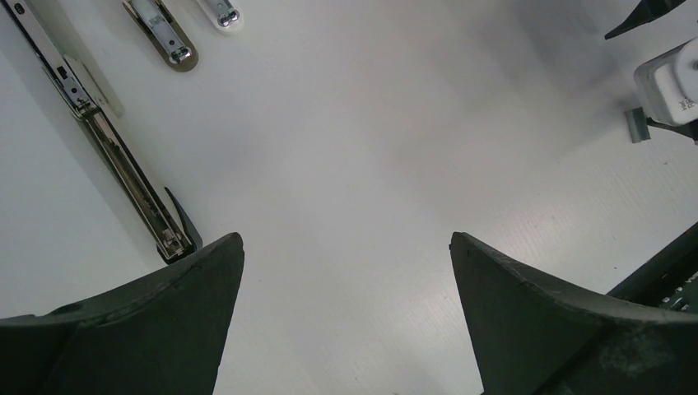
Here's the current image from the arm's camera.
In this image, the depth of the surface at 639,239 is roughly 0.35 m.
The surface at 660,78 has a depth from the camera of 0.21 m.
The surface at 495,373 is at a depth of 0.11 m.
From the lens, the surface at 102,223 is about 0.30 m away.
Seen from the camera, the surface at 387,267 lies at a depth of 0.32 m.
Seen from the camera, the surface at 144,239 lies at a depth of 0.30 m.
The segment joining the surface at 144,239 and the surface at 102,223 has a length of 0.04 m.
